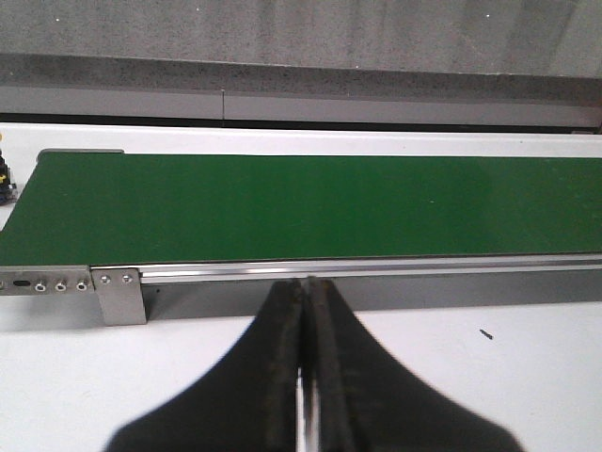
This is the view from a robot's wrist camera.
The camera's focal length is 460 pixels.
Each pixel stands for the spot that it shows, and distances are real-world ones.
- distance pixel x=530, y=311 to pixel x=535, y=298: 19 mm
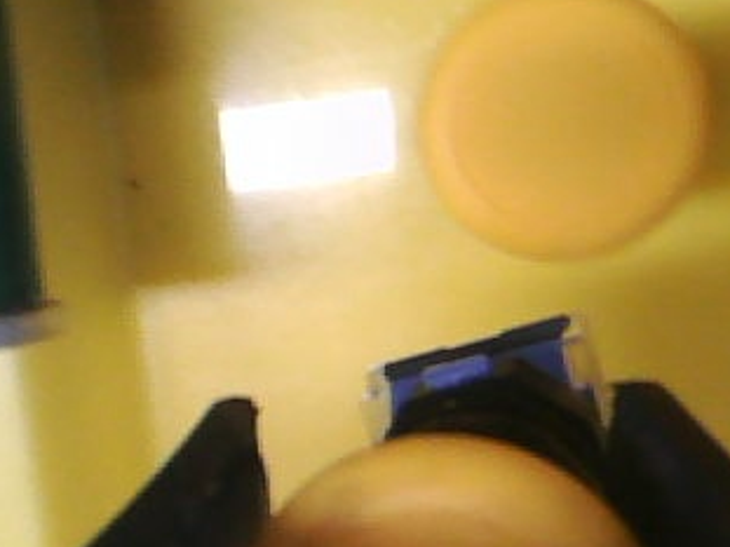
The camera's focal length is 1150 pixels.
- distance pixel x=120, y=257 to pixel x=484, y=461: 154 mm
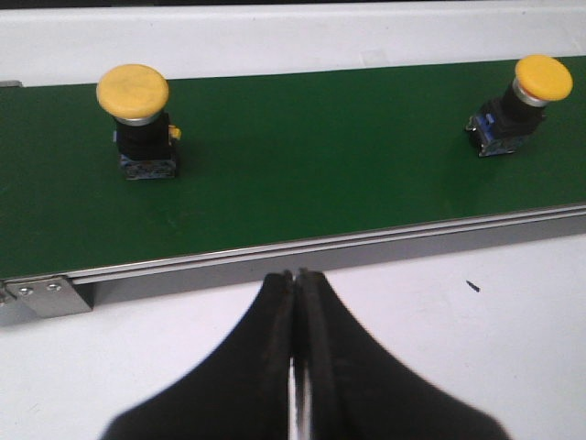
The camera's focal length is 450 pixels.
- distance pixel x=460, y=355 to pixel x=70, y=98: 349 mm
